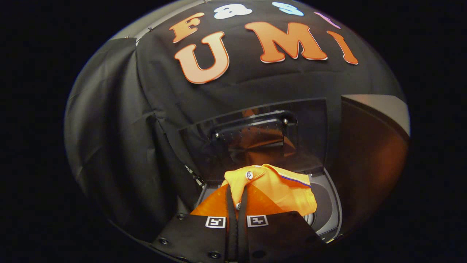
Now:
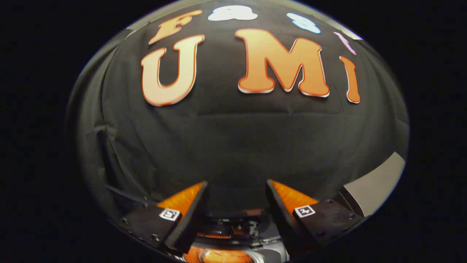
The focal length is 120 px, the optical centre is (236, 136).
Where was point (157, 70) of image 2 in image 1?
[194, 59]
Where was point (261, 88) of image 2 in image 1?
[277, 59]
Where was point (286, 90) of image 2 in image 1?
[294, 58]
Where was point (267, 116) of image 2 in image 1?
[286, 76]
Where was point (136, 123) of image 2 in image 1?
[183, 102]
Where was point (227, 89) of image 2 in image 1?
[254, 63]
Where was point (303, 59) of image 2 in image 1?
[299, 37]
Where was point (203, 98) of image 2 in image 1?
[239, 71]
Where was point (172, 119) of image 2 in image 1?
[217, 90]
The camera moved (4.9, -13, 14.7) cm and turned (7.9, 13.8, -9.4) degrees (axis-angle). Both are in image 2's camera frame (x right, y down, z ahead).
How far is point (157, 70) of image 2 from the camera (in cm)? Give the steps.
Same point in image 1: (194, 59)
Lens distortion: too large to triangulate
Estimated depth ~ 31.7 cm
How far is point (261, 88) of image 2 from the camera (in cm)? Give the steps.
Same point in image 1: (277, 59)
Lens distortion: too large to triangulate
Estimated depth ~ 32.9 cm
